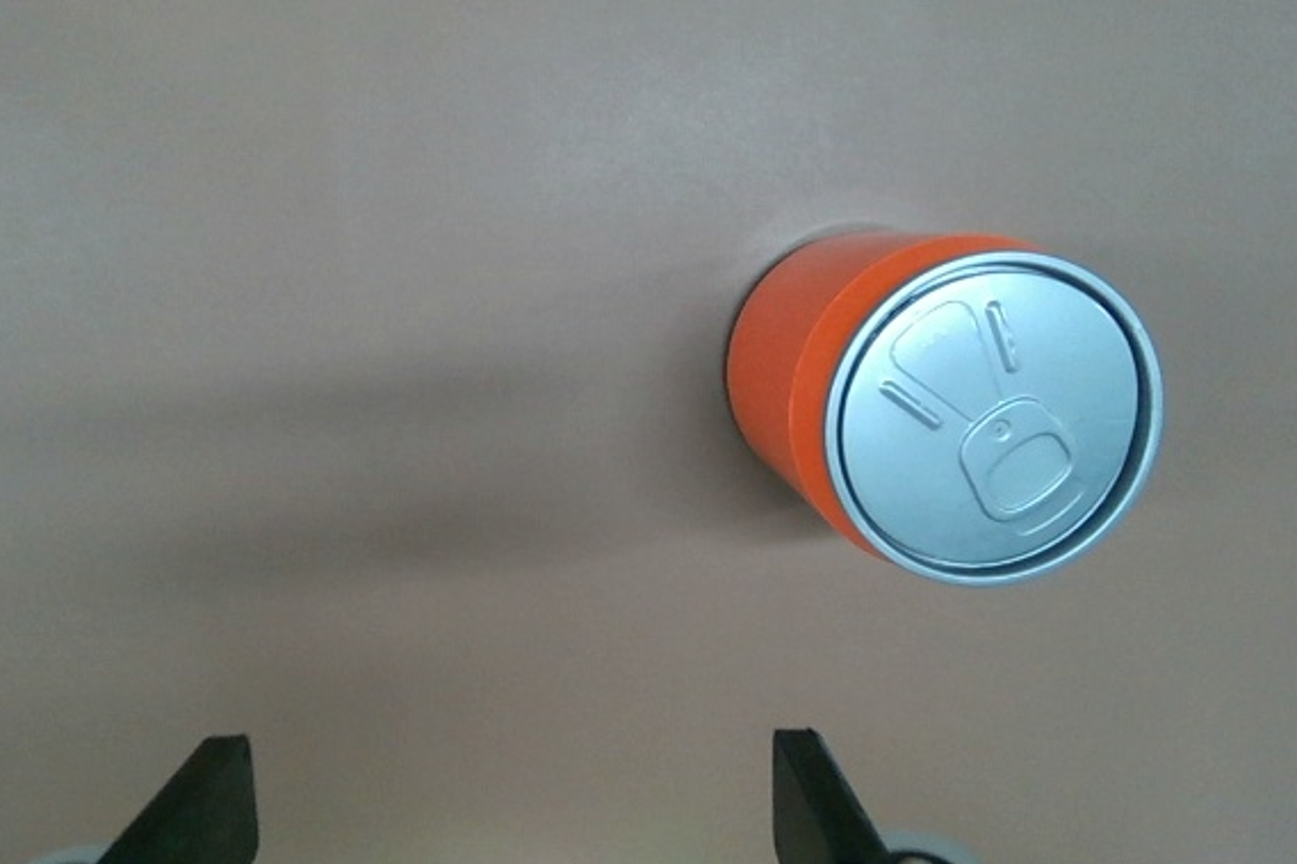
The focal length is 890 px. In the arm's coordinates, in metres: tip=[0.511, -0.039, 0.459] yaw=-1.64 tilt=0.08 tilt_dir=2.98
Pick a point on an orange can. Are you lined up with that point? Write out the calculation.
Orange can: at (949, 390)
Going straight down, the gripper lands at: (556, 378)
Offset right in the image ≈ 0.191 m
Offset up in the image ≈ 0.021 m
Image right, in the arm's axes = (cos(yaw), sin(yaw)) = (cos(-1.64), sin(-1.64)) = (-0.069, -0.998)
Image up, in the arm's axes = (-sin(yaw), cos(yaw)) = (0.998, -0.069)
Move = offset right × image right + offset up × image up = 0.191 × (-0.069, -0.998) + 0.021 × (0.998, -0.069) = (0.008, -0.192) m
New position = tip + move = (0.511, -0.039) + (0.008, -0.192) = (0.519, -0.231) m
Length of the move = √(0.008² + (-0.192)²) = 0.192 m
Lined up (within 0.02 m)? 0.192 ≥ 0.02, so no
